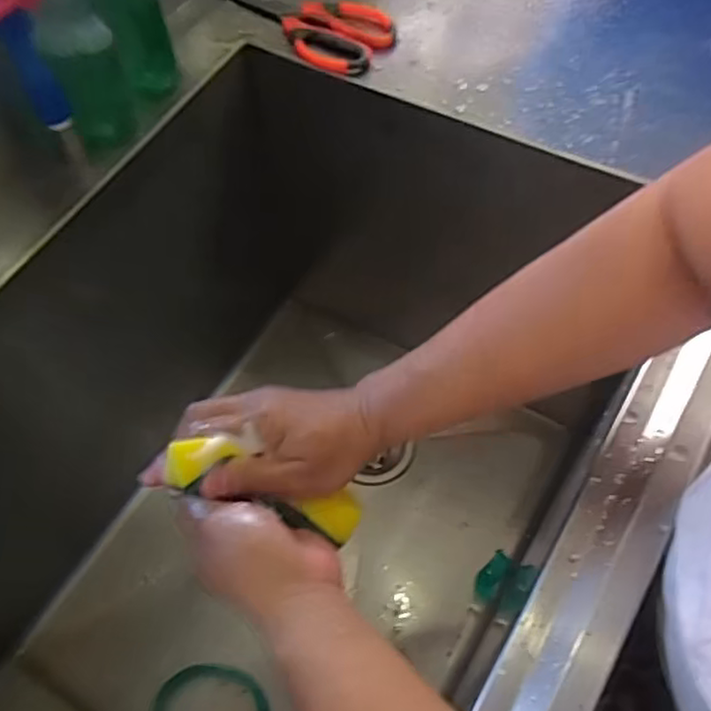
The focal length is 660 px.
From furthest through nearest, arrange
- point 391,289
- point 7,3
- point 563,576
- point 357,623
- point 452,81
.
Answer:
point 391,289 > point 452,81 > point 7,3 > point 563,576 > point 357,623

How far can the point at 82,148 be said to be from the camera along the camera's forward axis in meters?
0.596

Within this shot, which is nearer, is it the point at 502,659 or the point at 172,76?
the point at 502,659

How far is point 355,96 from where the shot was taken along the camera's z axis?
660mm

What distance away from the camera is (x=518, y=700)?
34.3cm

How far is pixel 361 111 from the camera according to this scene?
2.196 feet

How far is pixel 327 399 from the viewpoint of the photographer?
42.0 centimetres

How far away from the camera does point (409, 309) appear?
0.850 m

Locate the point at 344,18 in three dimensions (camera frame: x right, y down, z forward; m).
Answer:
(-0.012, -0.317, 0.690)

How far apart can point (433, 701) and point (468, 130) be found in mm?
481

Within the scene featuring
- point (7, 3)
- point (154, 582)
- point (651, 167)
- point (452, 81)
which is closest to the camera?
point (7, 3)

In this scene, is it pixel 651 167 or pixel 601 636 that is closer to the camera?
pixel 601 636

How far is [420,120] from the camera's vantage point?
64.0 cm

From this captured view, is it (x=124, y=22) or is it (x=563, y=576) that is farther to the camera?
(x=124, y=22)

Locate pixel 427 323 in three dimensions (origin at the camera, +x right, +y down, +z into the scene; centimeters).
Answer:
(9.0, -3.4, 84.4)

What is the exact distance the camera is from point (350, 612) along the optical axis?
34.3cm

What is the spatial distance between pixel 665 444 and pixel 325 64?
0.461 meters

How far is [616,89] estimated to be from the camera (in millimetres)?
630

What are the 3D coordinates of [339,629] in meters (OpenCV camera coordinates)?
(-0.008, 0.146, 0.331)

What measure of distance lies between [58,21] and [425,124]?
0.311 meters

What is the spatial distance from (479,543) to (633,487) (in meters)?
0.445

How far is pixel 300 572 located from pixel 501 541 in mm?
525

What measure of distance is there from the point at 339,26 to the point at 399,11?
0.207ft
